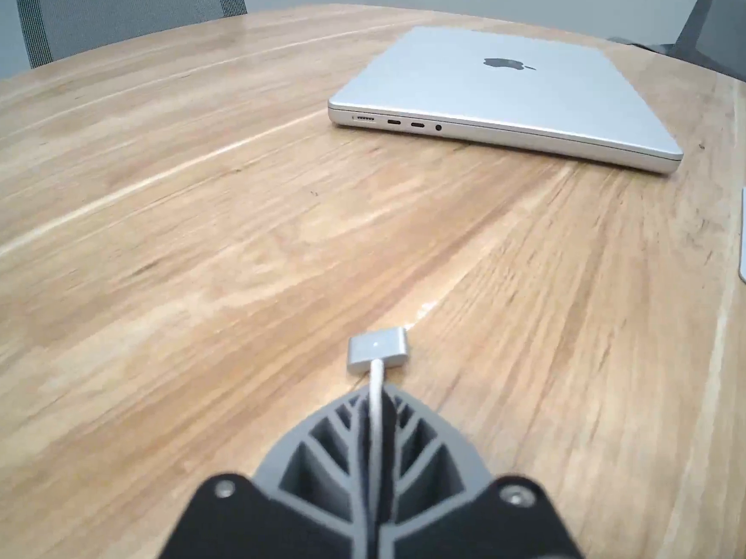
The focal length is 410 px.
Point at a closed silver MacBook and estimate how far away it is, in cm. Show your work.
Pixel: (507, 86)
Edge pixels: (362, 70), (655, 114)
Apparent span = sqrt((655 - 362)^2 + (114 - 70)^2) = 296 px
Physical span: about 21.8 cm
Depth = focal length * physical span / apparent span = 410 * 21.8 / 296 = 30.2 cm
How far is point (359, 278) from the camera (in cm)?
15.9
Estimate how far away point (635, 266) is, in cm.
16.7
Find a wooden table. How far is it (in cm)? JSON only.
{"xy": [125, 264], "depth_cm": 16.5}
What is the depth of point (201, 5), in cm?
81.7
